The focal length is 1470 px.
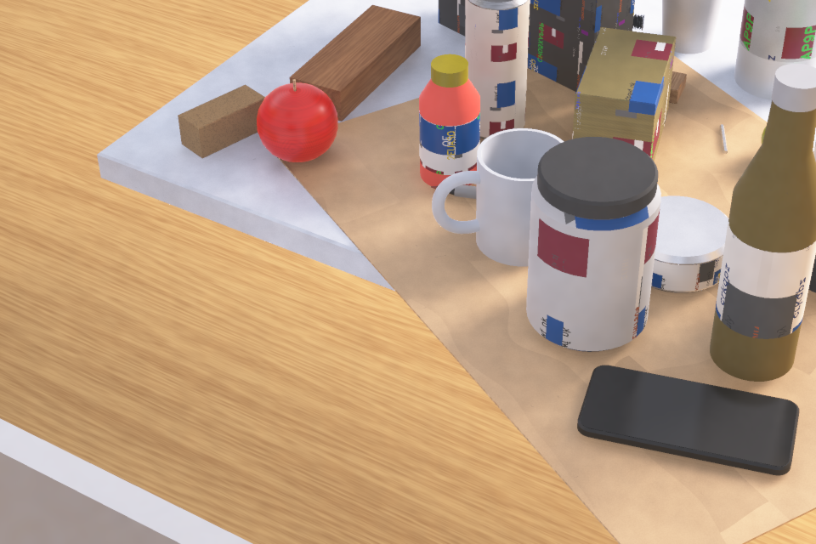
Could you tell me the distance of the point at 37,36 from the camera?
2.664 metres

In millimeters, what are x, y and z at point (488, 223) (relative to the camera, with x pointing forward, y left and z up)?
(1132, -62, 37)

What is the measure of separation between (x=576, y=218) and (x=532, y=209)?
1.69 inches

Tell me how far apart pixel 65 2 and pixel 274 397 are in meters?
1.178

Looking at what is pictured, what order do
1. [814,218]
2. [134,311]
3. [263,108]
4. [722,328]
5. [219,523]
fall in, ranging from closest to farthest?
[814,218]
[722,328]
[263,108]
[219,523]
[134,311]

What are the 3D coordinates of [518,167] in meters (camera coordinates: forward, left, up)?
(1.166, -0.088, 0.082)

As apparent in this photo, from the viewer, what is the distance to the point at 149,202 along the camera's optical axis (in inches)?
88.94

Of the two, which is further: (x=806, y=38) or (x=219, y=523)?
(x=219, y=523)

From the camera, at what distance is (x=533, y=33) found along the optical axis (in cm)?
134.4

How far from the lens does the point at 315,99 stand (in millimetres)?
1225

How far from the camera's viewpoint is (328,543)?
1722 mm

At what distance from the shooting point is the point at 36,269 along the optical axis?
2.134 m

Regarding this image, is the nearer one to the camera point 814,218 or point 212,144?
point 814,218

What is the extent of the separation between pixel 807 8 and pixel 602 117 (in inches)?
8.76

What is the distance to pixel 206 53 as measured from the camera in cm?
260.9

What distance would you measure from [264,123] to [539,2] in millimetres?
281

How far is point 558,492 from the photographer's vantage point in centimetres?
177.9

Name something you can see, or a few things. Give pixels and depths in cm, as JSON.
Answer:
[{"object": "bottle", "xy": [448, 121], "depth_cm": 118.0}, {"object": "box", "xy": [626, 88], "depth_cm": 119.4}]
